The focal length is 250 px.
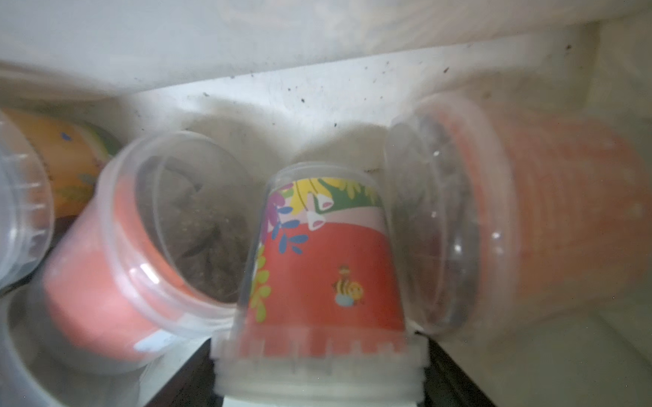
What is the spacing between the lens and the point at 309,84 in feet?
0.338

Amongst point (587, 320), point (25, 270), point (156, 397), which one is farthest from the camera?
point (587, 320)

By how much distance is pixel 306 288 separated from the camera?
0.075 m

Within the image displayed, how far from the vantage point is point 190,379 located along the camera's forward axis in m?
0.070

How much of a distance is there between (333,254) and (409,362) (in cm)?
3.4

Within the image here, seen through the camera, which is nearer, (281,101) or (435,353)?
(435,353)

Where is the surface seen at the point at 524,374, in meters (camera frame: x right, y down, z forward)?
(0.100, 0.080, 0.129)

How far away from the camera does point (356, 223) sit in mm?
90

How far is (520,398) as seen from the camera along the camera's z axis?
128mm

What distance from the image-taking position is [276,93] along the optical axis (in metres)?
0.105

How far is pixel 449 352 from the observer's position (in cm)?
13.3

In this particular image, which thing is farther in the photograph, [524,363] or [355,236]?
[524,363]

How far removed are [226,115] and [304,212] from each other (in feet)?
0.191

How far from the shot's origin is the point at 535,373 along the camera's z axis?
128mm

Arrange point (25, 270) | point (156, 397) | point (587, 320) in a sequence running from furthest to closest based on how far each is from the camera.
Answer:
point (587, 320) → point (25, 270) → point (156, 397)

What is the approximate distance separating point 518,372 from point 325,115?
152 millimetres

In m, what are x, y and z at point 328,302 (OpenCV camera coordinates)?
(0.001, 0.027, 0.073)

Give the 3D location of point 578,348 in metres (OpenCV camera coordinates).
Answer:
(0.123, 0.066, 0.126)

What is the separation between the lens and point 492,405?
0.063 meters

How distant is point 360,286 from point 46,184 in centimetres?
12.1

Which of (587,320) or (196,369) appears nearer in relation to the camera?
(196,369)
